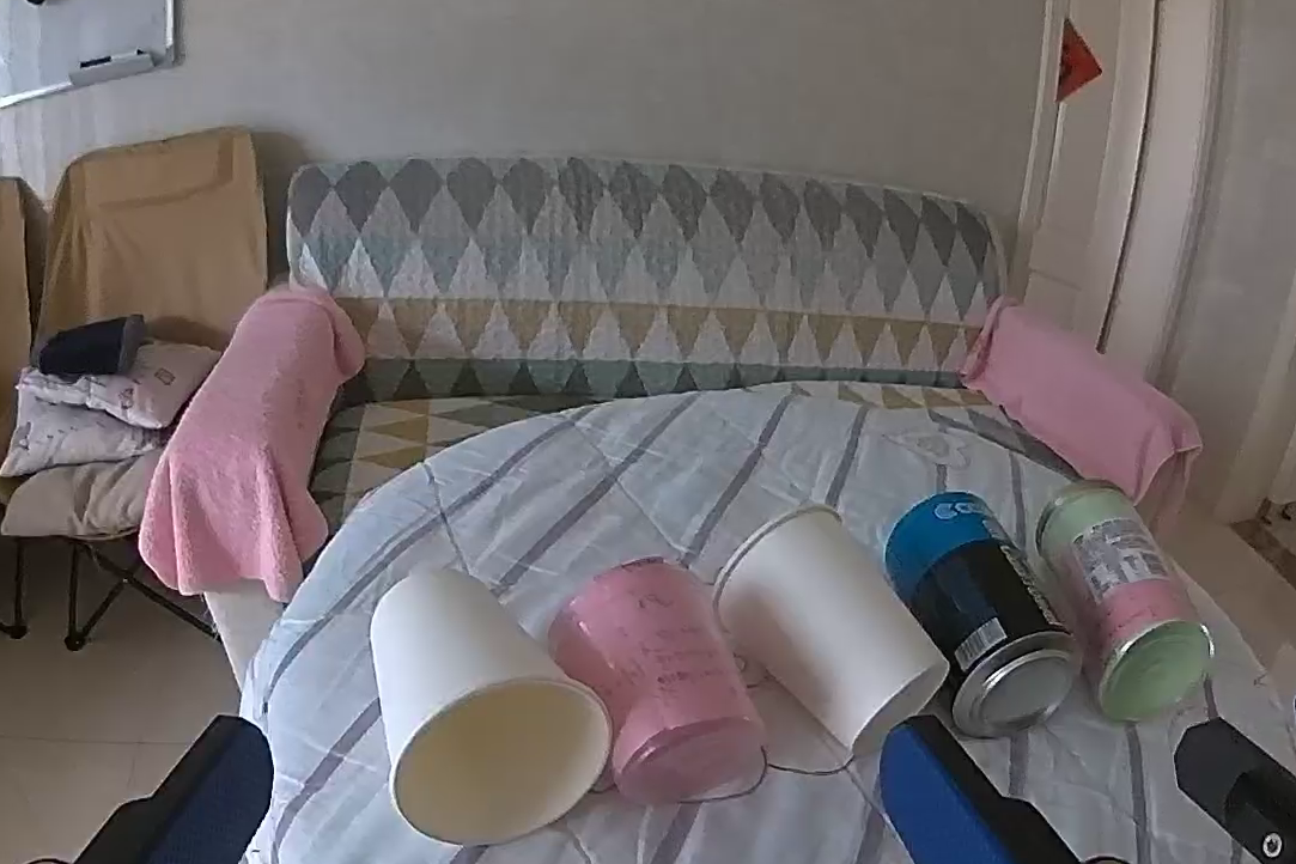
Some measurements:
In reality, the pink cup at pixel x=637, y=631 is 4.6 cm wide.
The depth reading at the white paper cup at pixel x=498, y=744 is 22.0 cm.
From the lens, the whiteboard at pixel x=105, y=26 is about 102.7 cm away.
